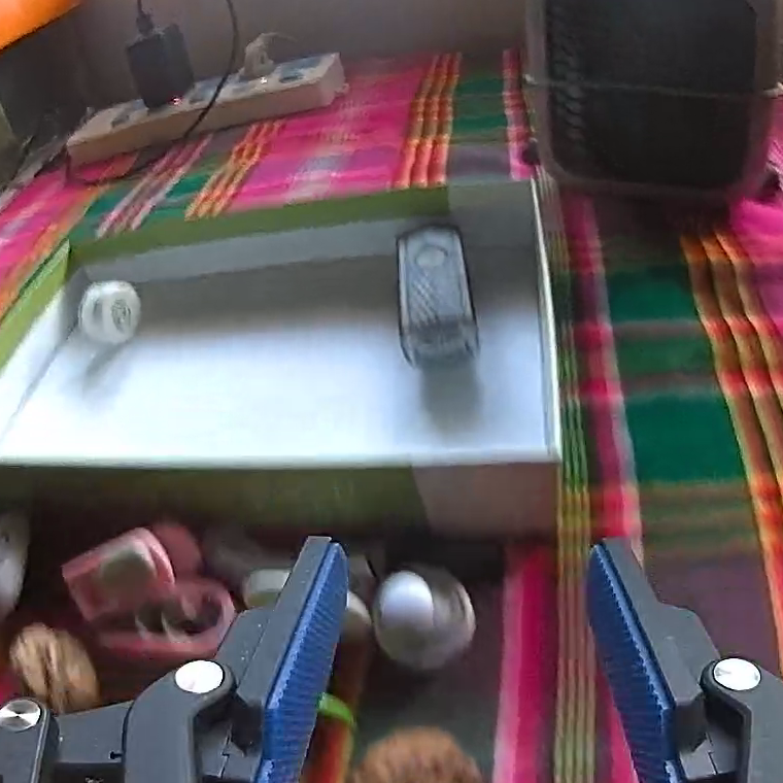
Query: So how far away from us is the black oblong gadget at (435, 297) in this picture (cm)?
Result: 22.2 centimeters.
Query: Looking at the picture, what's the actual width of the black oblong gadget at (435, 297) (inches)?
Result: 1.1 inches.
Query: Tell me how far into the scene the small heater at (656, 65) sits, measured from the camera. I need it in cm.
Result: 23.7 centimeters.
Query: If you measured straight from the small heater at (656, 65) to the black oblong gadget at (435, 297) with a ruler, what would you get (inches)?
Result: 5.6 inches.
